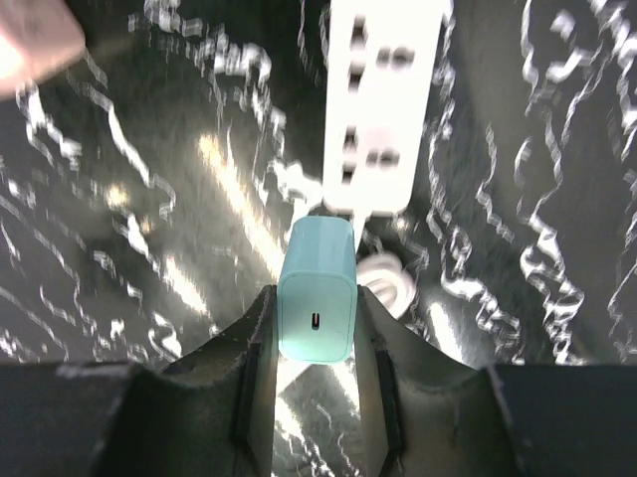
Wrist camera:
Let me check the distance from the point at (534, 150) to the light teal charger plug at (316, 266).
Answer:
17.3 cm
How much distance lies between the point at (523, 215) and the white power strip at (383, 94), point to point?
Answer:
12.9 cm
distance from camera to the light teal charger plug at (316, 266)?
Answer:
12.9 cm
